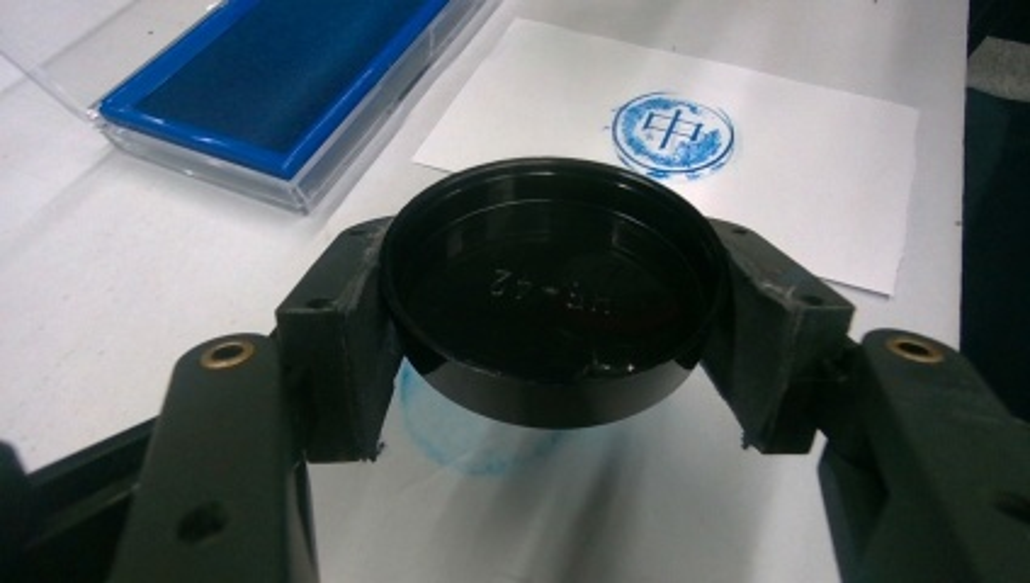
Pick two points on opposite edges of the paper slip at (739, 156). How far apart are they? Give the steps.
True span ≈ 14.9 cm
Opposite edges: (471, 80), (910, 205)
Apparent span = √((910 - 471)² + (205 - 80)²) = 456 px
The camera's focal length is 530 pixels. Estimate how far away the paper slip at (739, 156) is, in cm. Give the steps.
Depth = focal length × true span / apparent span = 530 × 14.9 / 456 = 17.3 cm
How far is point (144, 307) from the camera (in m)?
0.152
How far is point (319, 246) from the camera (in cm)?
16.0
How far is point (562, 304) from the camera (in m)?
0.084
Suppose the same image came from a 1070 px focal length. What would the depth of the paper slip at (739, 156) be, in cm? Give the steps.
Depth = focal length × true span / apparent span = 1070 × 14.9 / 456 = 35.0 cm
